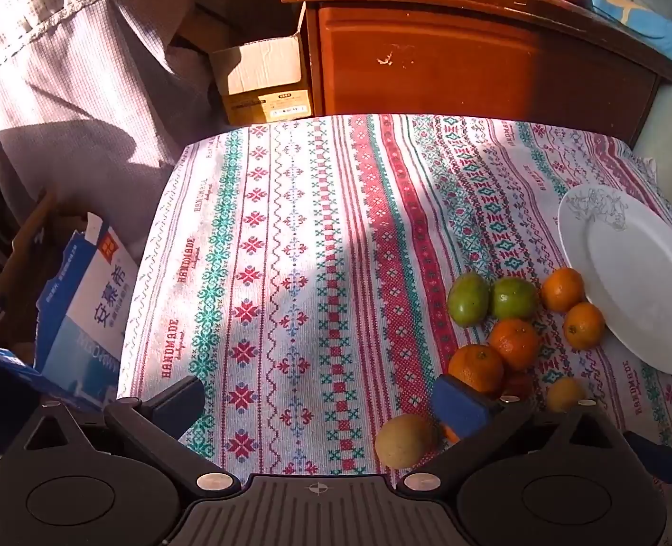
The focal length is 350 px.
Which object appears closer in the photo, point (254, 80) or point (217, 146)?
point (217, 146)

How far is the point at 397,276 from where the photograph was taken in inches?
9.45

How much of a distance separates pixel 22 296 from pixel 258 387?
0.402 m

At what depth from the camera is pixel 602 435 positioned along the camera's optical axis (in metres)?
0.063

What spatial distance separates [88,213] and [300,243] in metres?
0.319

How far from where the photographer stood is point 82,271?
14.35 inches

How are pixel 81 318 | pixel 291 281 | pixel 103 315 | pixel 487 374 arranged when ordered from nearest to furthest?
pixel 487 374 → pixel 291 281 → pixel 81 318 → pixel 103 315

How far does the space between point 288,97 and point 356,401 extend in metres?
0.449

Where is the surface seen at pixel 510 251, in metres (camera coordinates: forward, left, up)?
(0.253, -0.136, 0.018)

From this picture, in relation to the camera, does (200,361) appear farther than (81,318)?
No

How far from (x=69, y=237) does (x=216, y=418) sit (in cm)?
41.0

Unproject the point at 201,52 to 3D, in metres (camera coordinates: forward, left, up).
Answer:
(0.412, 0.187, 0.321)

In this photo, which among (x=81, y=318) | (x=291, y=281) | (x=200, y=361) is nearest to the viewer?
(x=200, y=361)

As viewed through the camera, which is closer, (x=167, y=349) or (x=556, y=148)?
(x=167, y=349)

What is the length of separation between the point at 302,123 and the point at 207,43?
25.9 centimetres

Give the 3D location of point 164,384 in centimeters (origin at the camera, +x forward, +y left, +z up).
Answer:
(19.3, 10.6, -6.8)

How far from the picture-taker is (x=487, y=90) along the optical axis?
0.329m

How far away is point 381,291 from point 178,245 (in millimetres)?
159

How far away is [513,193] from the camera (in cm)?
28.2

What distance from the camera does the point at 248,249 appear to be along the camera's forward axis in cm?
25.8

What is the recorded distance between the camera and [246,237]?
0.266 metres

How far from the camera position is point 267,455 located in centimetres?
17.2

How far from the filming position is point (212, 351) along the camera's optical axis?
0.207m
